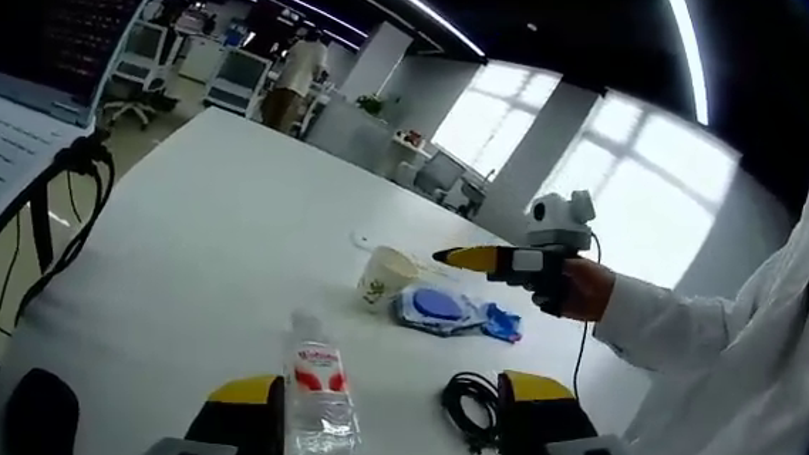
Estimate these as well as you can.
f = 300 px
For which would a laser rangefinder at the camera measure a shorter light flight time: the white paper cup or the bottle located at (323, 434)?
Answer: the bottle
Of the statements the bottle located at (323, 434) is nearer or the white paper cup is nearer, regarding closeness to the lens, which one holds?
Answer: the bottle is nearer
